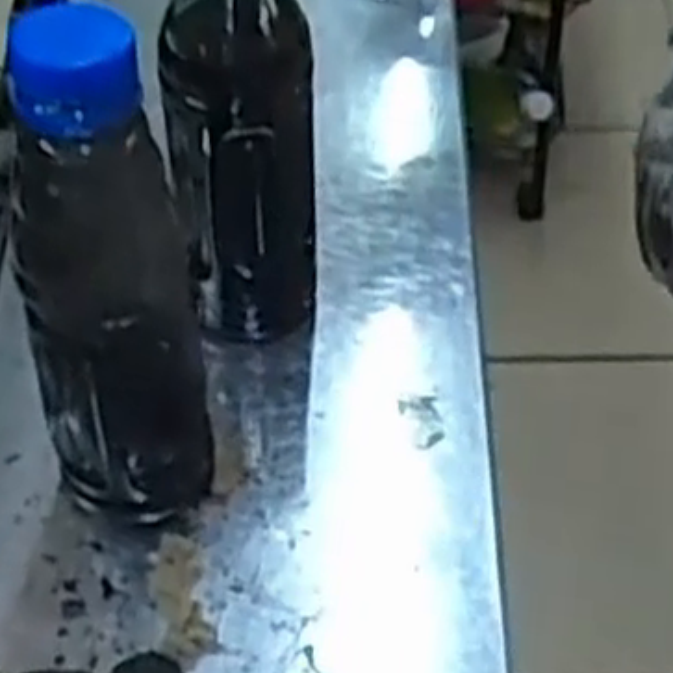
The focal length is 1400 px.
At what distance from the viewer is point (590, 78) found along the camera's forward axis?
1676mm

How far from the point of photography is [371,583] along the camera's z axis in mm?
554

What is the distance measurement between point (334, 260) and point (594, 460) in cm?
108.8

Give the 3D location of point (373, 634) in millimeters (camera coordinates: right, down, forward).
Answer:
(14, 114, 539)

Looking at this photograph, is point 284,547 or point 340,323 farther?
point 340,323

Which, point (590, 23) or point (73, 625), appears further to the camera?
point (590, 23)

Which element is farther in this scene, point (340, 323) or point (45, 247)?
point (340, 323)

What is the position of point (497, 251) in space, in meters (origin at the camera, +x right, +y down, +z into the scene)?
(0.189, -0.100, 1.648)

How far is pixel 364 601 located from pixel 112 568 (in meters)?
0.102

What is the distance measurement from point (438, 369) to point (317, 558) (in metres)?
0.108

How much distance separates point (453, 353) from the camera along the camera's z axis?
0.627 metres

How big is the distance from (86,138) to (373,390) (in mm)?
221

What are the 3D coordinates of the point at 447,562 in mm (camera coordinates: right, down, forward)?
(44, 90, 560)

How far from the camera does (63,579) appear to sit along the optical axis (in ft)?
1.830

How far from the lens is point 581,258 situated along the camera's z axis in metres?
1.693

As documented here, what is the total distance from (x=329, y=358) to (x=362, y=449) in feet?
0.172

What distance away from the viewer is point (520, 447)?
5.533ft

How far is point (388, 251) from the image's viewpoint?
67.8cm

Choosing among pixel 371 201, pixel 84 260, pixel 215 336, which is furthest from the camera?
pixel 371 201

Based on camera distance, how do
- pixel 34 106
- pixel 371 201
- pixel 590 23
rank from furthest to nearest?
1. pixel 590 23
2. pixel 371 201
3. pixel 34 106

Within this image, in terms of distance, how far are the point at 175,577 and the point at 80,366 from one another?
0.104m

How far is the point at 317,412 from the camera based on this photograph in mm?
615

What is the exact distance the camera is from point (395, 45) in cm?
80.9
